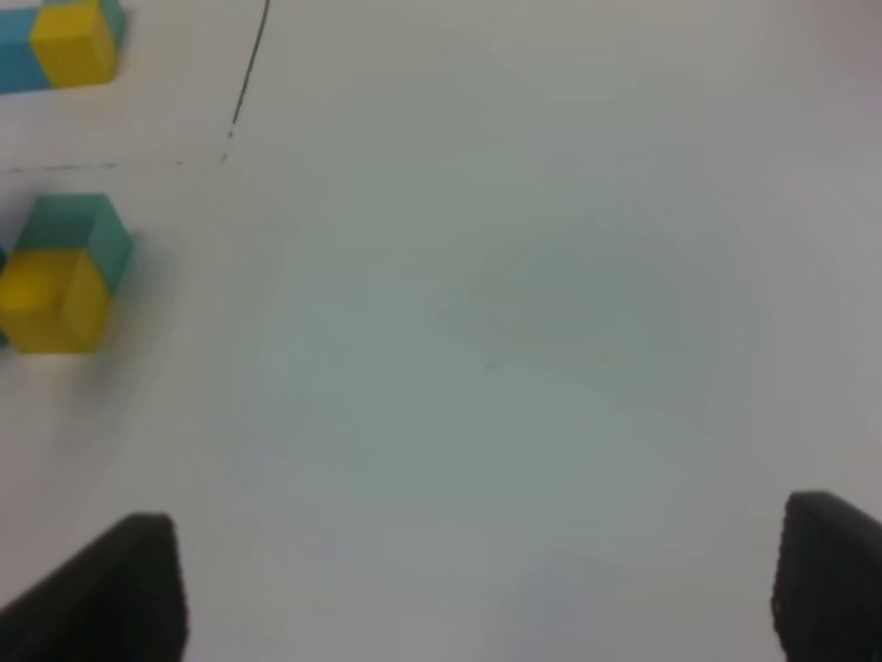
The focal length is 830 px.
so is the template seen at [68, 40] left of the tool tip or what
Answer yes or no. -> Yes.
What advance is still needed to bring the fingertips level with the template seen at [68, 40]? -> 38.3 cm.
